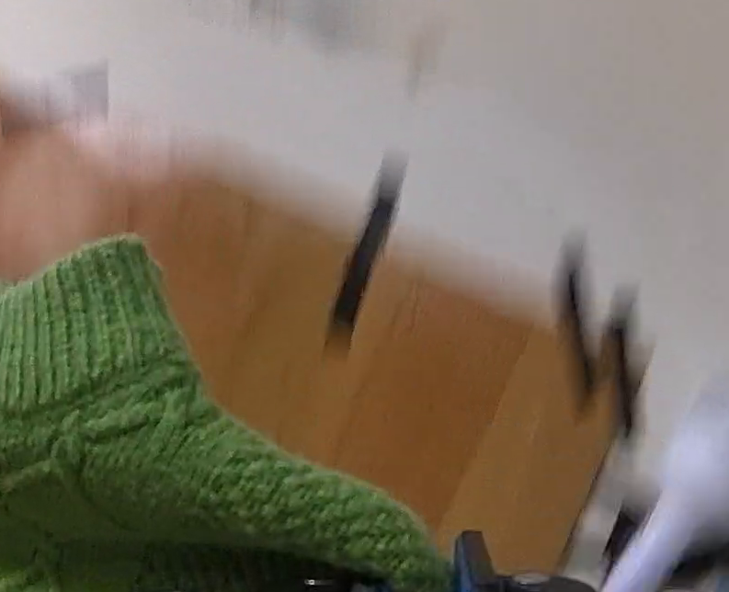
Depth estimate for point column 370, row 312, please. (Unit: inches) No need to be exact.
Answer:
Around 18 inches
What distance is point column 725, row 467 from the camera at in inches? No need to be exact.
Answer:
Around 14 inches
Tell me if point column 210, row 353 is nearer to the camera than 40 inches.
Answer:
Yep
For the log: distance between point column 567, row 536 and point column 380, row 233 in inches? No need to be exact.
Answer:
Around 9 inches
